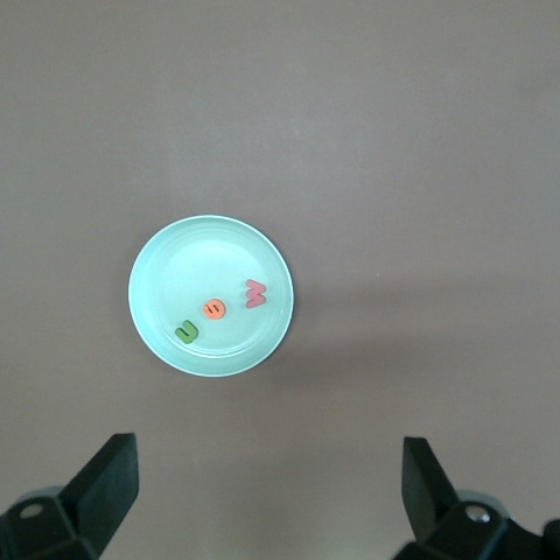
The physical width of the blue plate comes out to 19.9 cm.
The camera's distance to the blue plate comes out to 56.2 cm.
